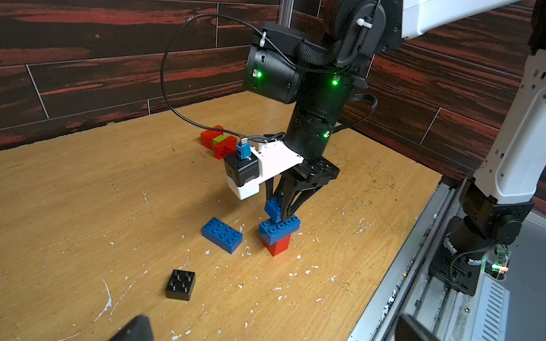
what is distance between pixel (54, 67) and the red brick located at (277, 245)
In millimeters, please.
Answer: Approximately 552 millimeters.
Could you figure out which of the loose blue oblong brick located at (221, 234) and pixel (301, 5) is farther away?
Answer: Pixel (301, 5).
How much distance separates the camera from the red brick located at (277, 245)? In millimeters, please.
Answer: Approximately 401 millimeters.
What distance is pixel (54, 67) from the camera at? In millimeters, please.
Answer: Approximately 500 millimeters.
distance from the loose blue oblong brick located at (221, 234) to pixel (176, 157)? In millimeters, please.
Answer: Approximately 251 millimeters.
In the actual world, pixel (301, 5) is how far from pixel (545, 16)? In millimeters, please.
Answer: Approximately 656 millimeters.
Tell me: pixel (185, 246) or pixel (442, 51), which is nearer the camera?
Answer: Pixel (185, 246).
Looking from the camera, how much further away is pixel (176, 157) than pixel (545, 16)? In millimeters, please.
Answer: Approximately 263 millimeters.
